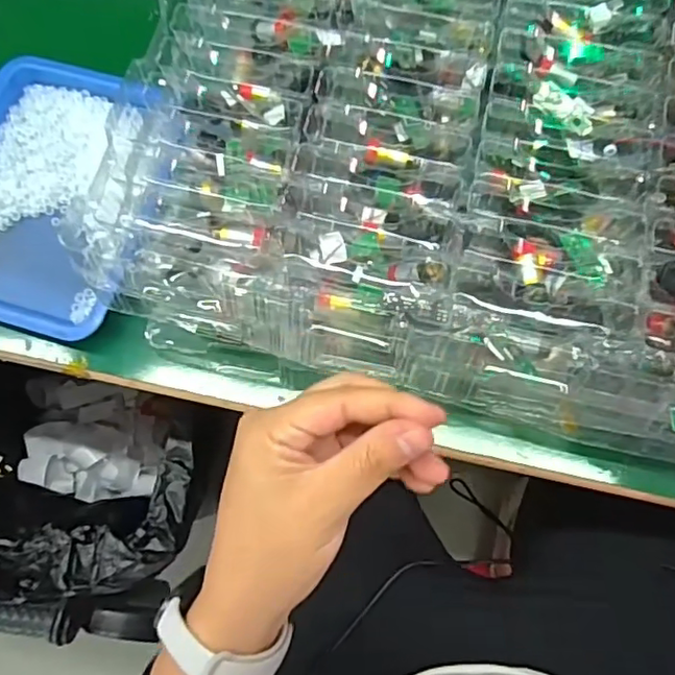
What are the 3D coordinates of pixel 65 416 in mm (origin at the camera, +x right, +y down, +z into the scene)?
(-422, 119, 930)

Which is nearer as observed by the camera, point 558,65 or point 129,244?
point 129,244

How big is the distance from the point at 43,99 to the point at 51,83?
1.8 centimetres

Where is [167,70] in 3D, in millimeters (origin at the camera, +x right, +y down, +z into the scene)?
(-112, -176, 376)

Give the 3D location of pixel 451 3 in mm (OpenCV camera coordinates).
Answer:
(82, -242, 408)

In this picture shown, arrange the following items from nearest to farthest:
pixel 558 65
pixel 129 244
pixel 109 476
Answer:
pixel 129 244, pixel 558 65, pixel 109 476

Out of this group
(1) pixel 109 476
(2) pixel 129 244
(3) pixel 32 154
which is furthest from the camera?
(1) pixel 109 476

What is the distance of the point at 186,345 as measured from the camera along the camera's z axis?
418mm

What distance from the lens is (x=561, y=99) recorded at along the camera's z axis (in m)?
0.39

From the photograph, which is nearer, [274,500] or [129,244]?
[274,500]

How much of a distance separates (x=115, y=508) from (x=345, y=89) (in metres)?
0.50

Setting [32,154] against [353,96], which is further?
[32,154]

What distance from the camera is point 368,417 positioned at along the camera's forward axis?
10.50 inches

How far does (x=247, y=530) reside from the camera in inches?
10.42

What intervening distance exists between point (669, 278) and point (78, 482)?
85.6 centimetres

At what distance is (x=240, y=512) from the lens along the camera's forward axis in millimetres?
268

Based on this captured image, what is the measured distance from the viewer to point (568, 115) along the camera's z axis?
388mm

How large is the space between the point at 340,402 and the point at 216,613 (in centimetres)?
10.9

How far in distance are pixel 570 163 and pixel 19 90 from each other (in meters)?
0.45

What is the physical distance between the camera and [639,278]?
35.0 cm

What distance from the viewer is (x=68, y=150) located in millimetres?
480

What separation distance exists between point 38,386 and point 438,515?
2.389 ft

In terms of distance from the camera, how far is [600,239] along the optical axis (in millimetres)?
358
